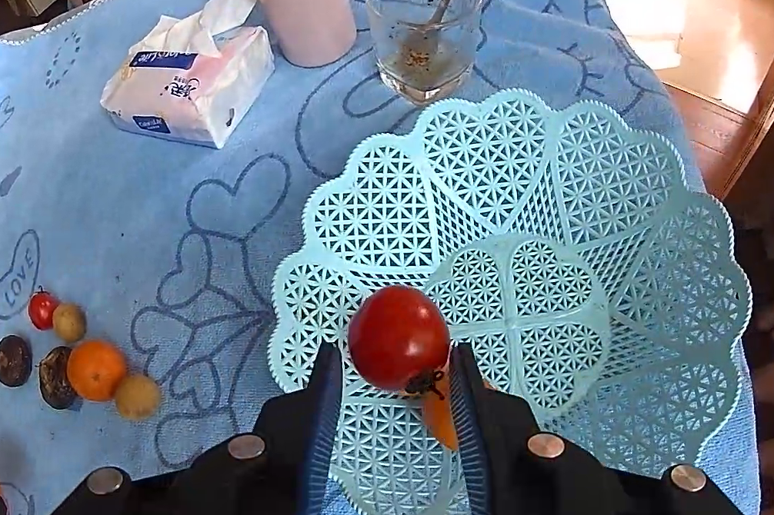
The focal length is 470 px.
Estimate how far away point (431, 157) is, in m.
0.25
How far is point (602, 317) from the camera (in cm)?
21.9
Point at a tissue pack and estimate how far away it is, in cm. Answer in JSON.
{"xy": [188, 81], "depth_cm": 29.3}
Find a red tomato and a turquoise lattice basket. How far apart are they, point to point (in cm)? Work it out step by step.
Red tomato: pixel (398, 331), depth: about 11.0 cm
Turquoise lattice basket: pixel (560, 240), depth: about 24.2 cm
Gap across the image: about 9.1 cm
Depth gap = 24.2 - 11.0 = 13.2 cm
Distance = sqrt(gap across the image^2 + depth gap^2) = sqrt(9.1^2 + 13.2^2) = 16.0 cm
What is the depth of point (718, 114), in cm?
116.9
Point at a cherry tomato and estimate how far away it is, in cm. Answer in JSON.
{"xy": [43, 304], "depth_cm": 26.4}
